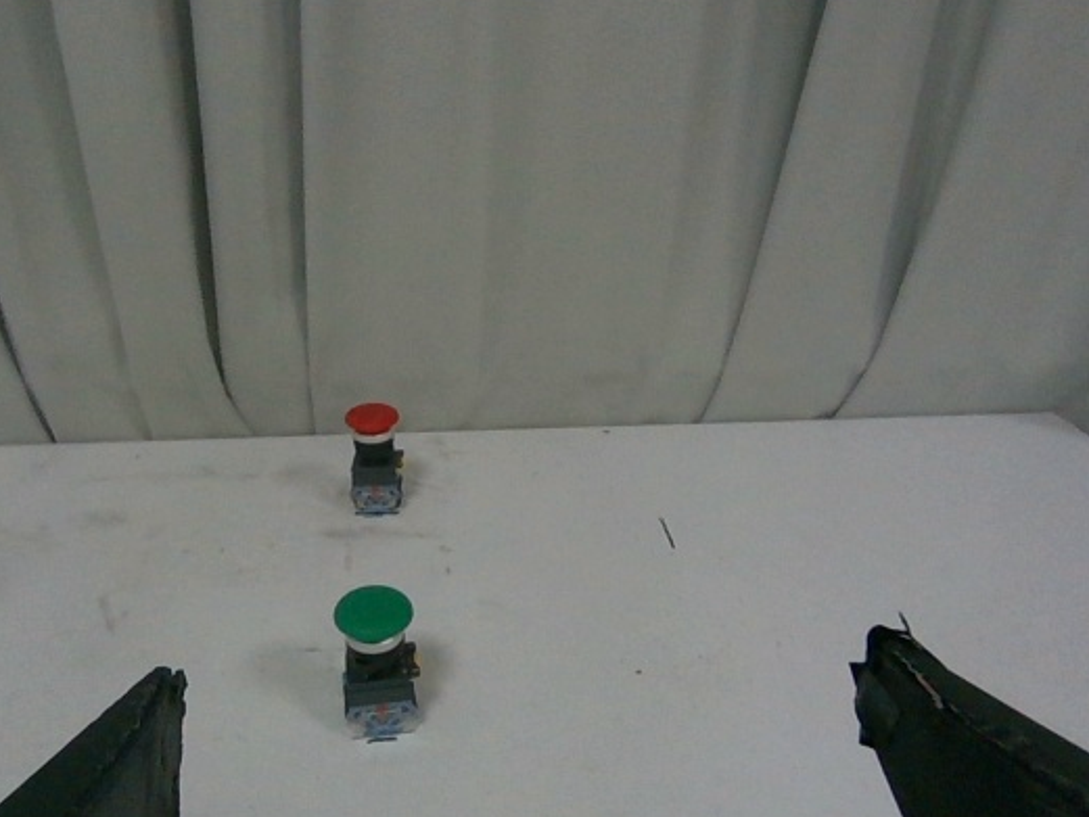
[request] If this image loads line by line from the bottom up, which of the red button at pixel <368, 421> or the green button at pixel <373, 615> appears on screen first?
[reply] the green button
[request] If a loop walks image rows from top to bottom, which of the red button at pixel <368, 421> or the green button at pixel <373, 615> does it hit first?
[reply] the red button
